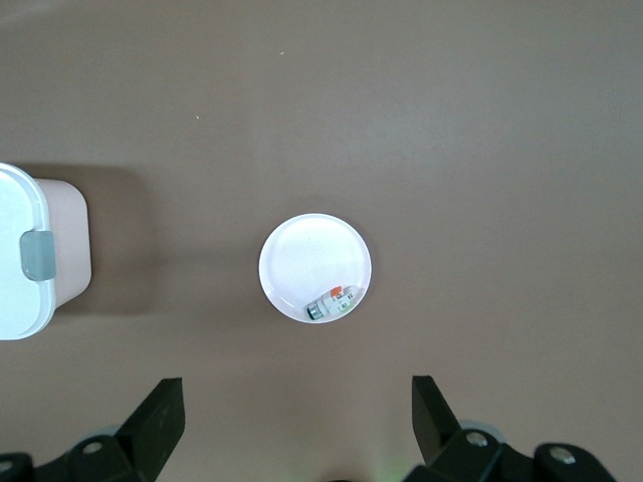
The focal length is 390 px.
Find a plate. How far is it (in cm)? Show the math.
Position in the image: (315, 253)
Edges: (259, 268), (371, 268)
Size in the image = 371 - 259 = 112 px
Actual size ≈ 18.5 cm
Depth = focal length · actual size / size in the image = 390 · 18.5 / 112 = 64.4 cm
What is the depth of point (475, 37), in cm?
59.8
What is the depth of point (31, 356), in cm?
69.1
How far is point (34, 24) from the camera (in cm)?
60.5
